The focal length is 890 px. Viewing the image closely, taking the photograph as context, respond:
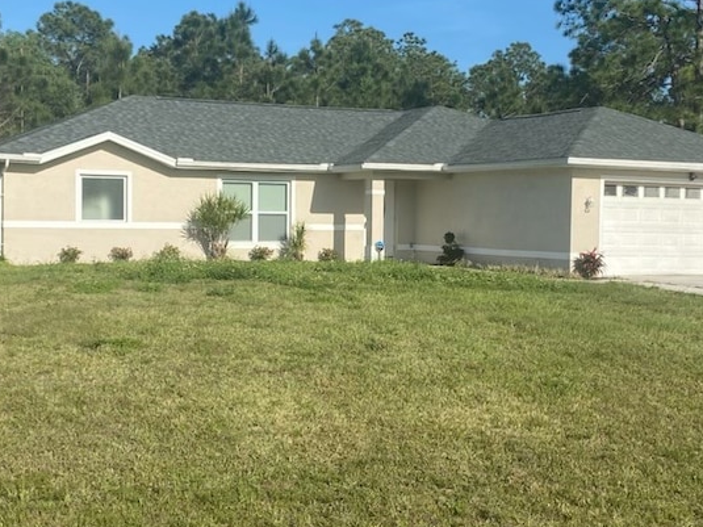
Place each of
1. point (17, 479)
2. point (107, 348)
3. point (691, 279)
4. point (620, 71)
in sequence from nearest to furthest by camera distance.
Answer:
point (17, 479)
point (107, 348)
point (691, 279)
point (620, 71)

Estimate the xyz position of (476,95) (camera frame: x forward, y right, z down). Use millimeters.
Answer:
(51634, 7247, -9763)

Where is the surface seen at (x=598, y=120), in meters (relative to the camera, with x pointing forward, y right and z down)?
(20.67, 5.76, -3.34)

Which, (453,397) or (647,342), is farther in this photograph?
(647,342)

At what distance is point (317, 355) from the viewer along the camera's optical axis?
810 centimetres

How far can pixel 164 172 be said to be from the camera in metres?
20.5

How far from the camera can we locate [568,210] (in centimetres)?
1835

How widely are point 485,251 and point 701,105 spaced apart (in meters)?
17.2

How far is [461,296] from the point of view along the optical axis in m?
11.9

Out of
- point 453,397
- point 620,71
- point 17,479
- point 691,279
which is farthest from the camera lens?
point 620,71

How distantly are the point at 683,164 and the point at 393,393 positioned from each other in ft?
46.2

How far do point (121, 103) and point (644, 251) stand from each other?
13.6 m

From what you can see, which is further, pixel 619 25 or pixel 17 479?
pixel 619 25

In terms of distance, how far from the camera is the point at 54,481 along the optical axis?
5005mm

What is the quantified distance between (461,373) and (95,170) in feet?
46.2

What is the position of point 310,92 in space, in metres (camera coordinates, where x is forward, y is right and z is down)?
(40.70, -1.85, -7.79)

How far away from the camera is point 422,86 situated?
4120 cm

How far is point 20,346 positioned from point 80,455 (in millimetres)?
3223

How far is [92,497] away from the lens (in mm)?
4808

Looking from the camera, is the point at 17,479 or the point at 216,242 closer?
the point at 17,479

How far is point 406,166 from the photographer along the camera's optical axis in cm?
2118

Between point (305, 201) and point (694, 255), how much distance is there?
9.19 metres

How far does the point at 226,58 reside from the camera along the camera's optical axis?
5514 centimetres
